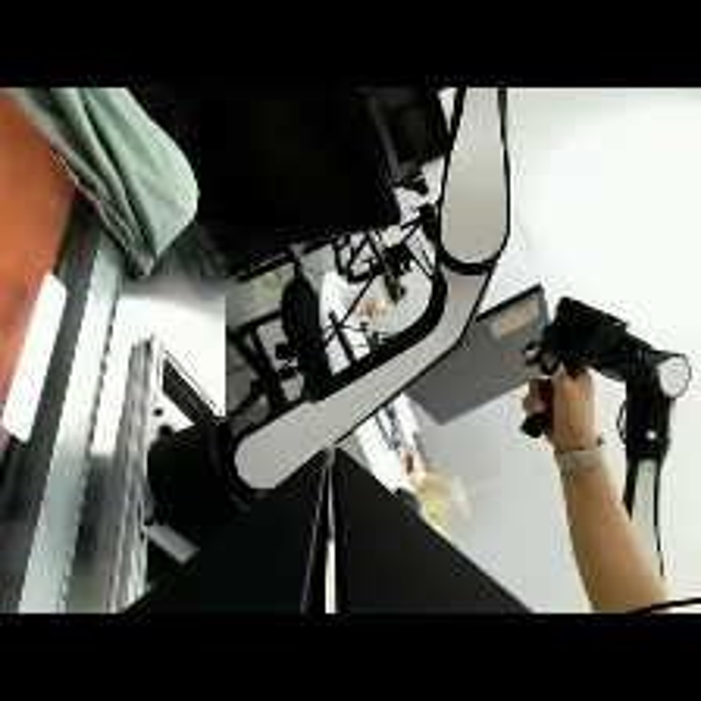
| the spot at pixel (380,107) compared to the spot at pixel (358,405), nearer | spot at pixel (358,405) |
| depth excess of the spot at pixel (117,424) over the spot at pixel (76,539) (cm) | 12.2 |
| the spot at pixel (158,373) distance from lens (cm) | 80.5 |
| the spot at pixel (176,201) depth value (cm) | 90.3 |
| the spot at pixel (524,339) observed depth (cm) | 171.2 |
